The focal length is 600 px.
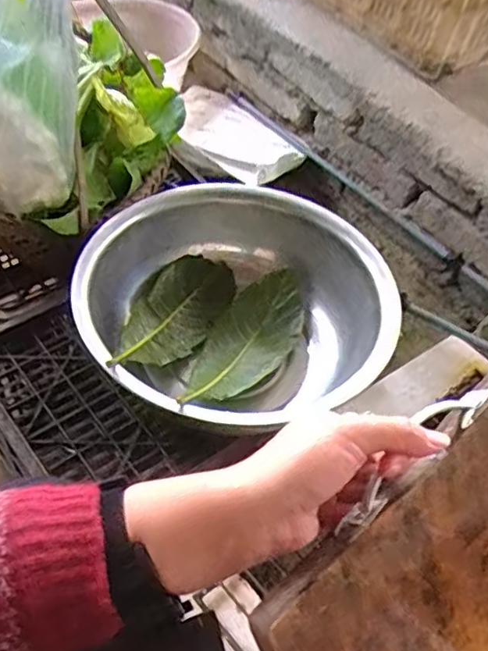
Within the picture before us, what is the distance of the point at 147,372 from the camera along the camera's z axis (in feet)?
2.478

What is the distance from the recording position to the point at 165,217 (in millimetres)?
803

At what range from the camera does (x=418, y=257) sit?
1048 mm

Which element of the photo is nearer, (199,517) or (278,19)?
(199,517)

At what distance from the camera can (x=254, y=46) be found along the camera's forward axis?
1.126 m

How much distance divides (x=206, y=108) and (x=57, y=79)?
491 millimetres

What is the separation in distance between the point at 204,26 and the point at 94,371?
2.456 feet

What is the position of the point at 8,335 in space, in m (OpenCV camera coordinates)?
(-0.307, 0.013, 0.747)

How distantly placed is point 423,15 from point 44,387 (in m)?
0.831

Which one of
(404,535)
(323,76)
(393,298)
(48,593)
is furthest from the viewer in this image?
(323,76)

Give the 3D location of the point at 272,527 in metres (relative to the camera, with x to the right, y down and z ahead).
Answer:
(0.015, 0.108, 0.312)

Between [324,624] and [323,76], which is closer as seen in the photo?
[324,624]

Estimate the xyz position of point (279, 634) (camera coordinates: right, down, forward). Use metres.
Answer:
(0.018, 0.156, 0.288)

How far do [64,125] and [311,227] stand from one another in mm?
337

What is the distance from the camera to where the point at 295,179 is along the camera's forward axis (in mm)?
1128

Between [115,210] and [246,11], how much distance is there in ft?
1.725

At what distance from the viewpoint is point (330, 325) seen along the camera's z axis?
2.608ft

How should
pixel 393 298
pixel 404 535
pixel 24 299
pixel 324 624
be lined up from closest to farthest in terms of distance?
pixel 324 624, pixel 404 535, pixel 393 298, pixel 24 299

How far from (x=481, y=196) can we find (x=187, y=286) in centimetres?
42.9

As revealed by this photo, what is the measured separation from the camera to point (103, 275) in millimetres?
743

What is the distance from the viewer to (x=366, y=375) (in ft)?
2.202

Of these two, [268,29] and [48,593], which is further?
[268,29]

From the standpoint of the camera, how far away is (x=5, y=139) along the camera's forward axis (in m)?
0.674
